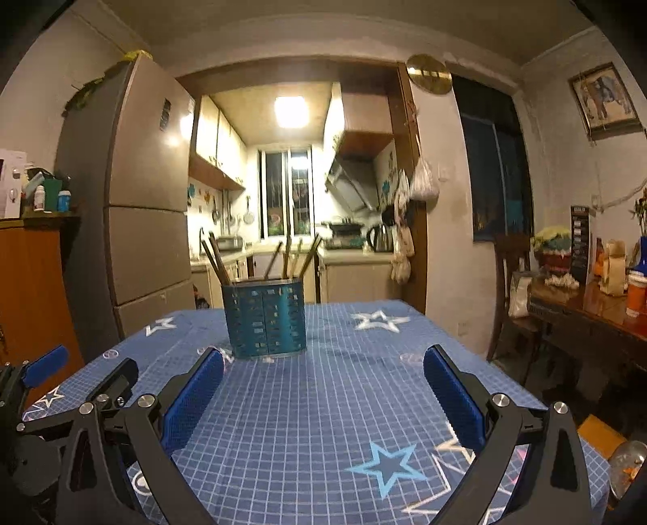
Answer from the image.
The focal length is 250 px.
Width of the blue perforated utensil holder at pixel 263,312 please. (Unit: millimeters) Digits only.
145
